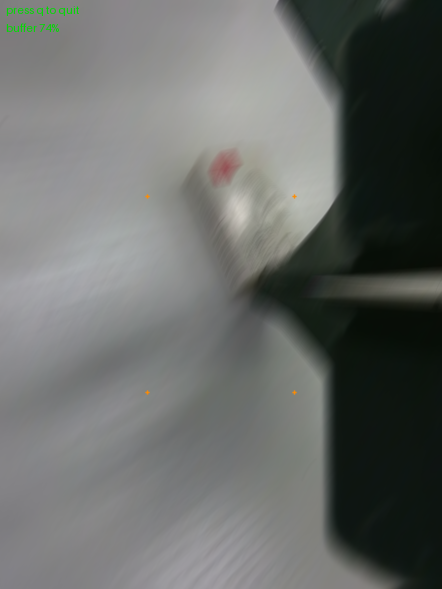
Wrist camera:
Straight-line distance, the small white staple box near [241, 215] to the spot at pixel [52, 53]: 101 millimeters.
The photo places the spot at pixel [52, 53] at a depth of 143 millimeters.
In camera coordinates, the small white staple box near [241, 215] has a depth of 137 millimeters.
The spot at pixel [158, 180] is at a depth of 146 millimeters.
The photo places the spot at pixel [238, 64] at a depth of 194 millimeters.
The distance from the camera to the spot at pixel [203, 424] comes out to 121 millimeters.
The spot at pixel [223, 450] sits 121 millimeters from the camera.
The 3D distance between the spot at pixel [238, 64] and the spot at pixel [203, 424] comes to 184 millimeters.
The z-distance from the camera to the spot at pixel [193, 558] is 107 millimeters.
